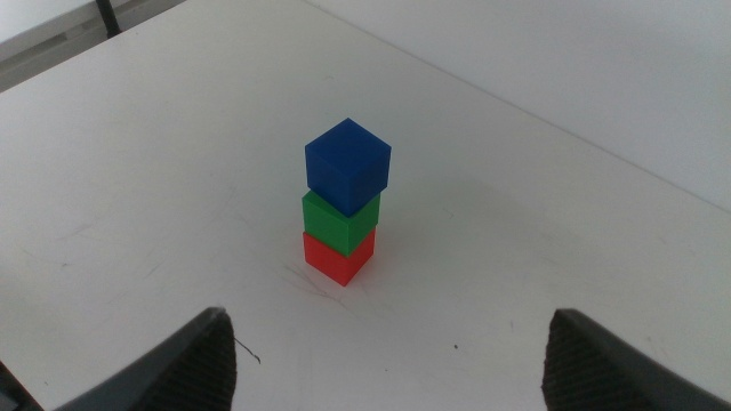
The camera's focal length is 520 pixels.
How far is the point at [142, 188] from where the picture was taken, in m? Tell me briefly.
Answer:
The distance from the camera to the point at [142, 188] is 0.579 metres.
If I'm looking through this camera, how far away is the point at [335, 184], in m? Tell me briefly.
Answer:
The camera is separated from the point at [335, 184] by 0.412 metres.
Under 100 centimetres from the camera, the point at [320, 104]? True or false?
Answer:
True.
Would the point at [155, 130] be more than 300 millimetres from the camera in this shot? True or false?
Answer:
True.
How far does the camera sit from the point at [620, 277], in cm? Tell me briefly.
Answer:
The point at [620, 277] sits 54.3 centimetres from the camera.
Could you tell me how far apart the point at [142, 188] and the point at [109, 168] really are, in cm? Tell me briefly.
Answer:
Measured in 3D, the distance from the point at [142, 188] to the point at [109, 168] is 5.4 centimetres.
